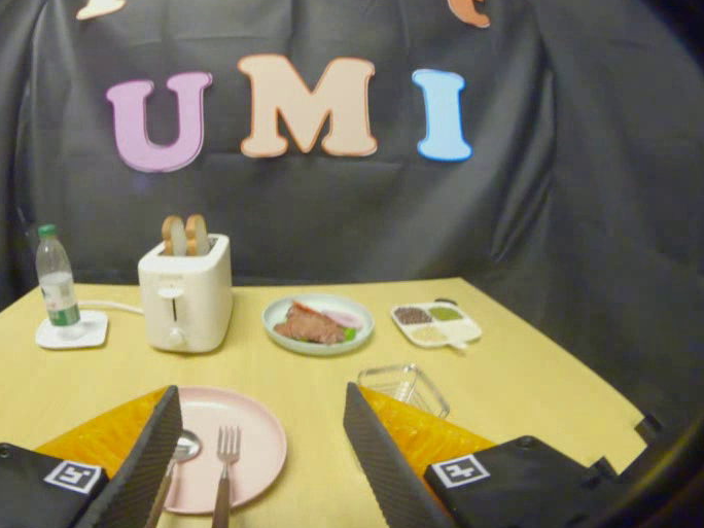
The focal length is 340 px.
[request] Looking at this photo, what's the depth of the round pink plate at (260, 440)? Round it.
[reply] 32 centimetres
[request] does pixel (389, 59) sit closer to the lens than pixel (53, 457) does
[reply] no
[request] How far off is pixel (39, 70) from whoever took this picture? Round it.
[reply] 49 centimetres
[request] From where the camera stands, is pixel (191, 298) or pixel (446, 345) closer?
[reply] pixel (191, 298)
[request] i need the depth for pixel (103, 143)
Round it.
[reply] 65 centimetres
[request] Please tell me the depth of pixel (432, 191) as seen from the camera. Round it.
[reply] 90 centimetres
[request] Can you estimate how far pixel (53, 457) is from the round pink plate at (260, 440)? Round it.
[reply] 32 centimetres
